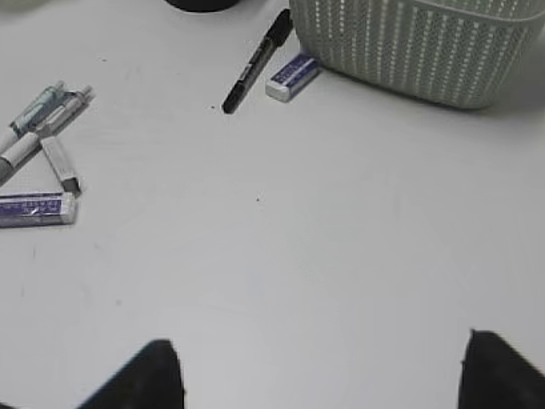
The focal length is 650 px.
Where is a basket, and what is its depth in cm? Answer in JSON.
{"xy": [437, 28], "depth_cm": 45.9}
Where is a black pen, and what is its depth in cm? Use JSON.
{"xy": [273, 40], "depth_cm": 55.6}
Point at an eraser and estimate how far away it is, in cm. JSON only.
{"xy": [283, 87], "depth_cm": 51.0}
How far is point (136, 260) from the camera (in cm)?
41.4
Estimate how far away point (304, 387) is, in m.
0.366
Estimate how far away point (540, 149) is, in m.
0.494
